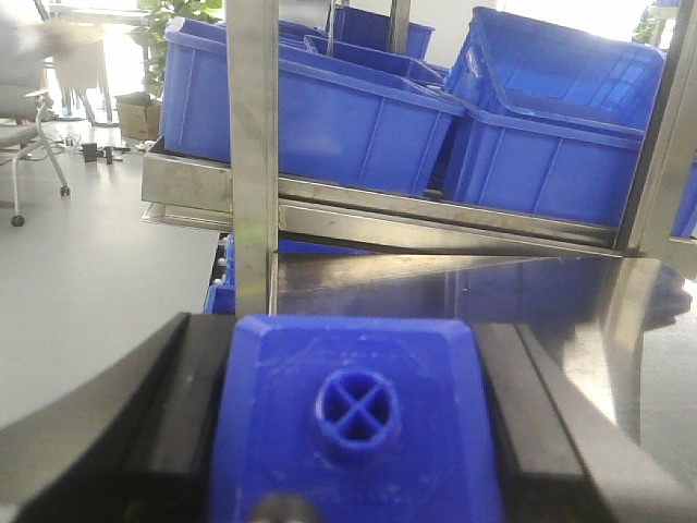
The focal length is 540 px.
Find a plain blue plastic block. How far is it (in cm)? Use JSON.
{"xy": [354, 414], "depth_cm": 7.9}
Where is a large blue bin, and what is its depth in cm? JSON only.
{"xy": [536, 70], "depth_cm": 112.8}
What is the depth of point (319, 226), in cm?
77.7
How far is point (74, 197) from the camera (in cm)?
299.1
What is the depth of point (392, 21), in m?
2.031
